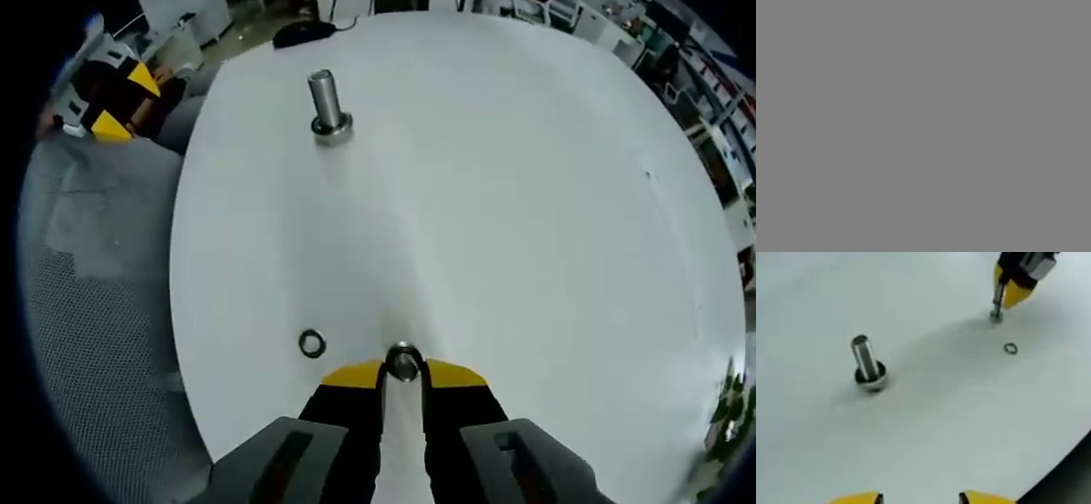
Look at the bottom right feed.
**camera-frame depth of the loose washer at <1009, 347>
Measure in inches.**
approximately 12.5 in

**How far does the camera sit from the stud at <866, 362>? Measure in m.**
approximately 0.257 m

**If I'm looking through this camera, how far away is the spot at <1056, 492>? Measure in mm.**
approximately 207 mm

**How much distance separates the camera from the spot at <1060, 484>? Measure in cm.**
approximately 21.0 cm

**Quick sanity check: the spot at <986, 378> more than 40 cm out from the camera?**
no

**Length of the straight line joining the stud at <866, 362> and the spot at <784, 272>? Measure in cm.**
approximately 44.2 cm

